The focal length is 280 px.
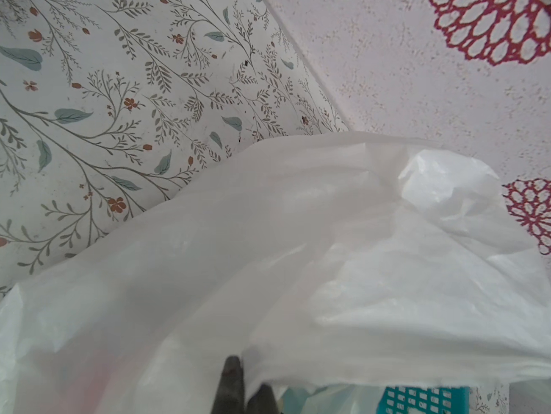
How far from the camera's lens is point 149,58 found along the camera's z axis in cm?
31.7

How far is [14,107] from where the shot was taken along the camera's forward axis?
227 mm

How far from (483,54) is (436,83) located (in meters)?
0.06

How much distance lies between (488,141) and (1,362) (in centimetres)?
65.4

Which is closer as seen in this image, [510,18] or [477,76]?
[510,18]

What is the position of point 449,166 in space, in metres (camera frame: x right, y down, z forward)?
(0.115, -0.025, 0.203)

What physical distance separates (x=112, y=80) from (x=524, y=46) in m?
0.51

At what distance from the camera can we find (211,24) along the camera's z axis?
385 millimetres

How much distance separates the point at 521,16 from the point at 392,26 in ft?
0.48

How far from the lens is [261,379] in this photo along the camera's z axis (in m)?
0.08

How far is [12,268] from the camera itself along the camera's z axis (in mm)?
206

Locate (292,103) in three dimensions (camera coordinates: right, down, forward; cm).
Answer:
(2.3, -15.5, 46.0)

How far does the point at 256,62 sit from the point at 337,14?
16.0 cm

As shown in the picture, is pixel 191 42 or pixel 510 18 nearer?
pixel 191 42

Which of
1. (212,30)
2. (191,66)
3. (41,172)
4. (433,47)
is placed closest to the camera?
(41,172)

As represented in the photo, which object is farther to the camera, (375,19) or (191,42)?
(375,19)

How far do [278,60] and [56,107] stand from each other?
32.5 centimetres

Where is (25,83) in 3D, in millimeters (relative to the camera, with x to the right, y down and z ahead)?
(-226, -105, 235)

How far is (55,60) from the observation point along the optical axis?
0.25 meters

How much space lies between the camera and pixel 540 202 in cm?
52.7

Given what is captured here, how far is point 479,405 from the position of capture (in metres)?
0.65

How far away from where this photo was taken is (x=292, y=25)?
507mm

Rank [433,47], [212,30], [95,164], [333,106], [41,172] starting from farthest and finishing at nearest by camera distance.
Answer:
[333,106] → [433,47] → [212,30] → [95,164] → [41,172]
